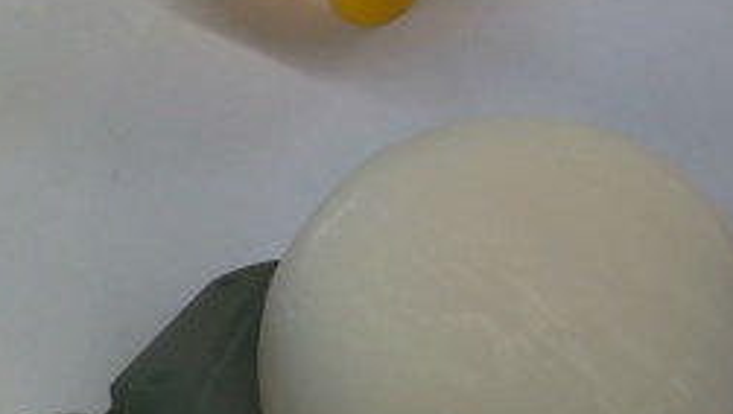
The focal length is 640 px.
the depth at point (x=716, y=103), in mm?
From the lens, point (x=716, y=103) is about 167 millimetres away.
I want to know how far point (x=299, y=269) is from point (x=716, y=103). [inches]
Straight-line distance, point (x=299, y=269) to point (x=716, y=103): 6 inches.
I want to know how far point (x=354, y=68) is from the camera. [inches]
Point (x=354, y=68) has a depth from the camera of 8 inches.
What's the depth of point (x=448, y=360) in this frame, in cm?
Relative to the camera, point (x=448, y=360) sits at a depth of 7 centimetres.
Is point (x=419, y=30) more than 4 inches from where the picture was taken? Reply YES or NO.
YES.
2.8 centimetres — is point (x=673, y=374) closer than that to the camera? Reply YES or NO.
NO.
